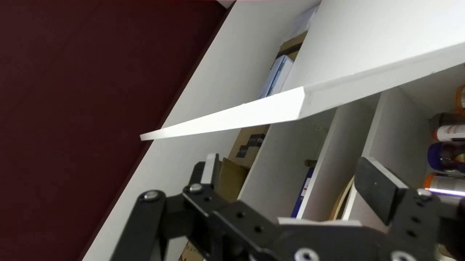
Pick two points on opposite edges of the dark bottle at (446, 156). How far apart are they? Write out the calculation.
Real size ≈ 6.1 cm
Opposite edges: (446, 142), (446, 171)
Size in the image = 171 − 142 = 29 px
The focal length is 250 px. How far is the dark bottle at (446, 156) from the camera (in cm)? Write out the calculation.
Depth = focal length × real size / size in the image = 250 × 6.1 / 29 = 52.6 cm
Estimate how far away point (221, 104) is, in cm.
143.1
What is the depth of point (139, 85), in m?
1.373
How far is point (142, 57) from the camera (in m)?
1.387
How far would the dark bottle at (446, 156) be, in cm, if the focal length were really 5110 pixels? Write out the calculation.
Depth = focal length × real size / size in the image = 5110 × 6.1 / 29 = 1074.9 cm
